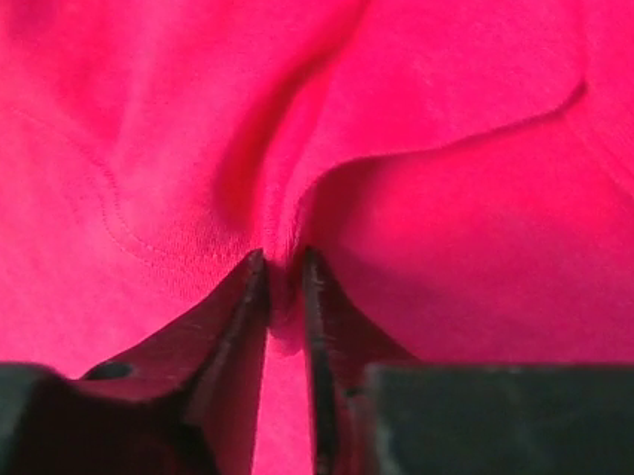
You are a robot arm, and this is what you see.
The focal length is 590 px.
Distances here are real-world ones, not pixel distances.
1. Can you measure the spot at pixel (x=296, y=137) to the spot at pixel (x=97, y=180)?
8.0cm.
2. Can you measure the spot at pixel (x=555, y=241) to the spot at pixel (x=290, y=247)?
5.7cm.
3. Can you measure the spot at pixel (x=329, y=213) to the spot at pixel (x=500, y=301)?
4.2cm.
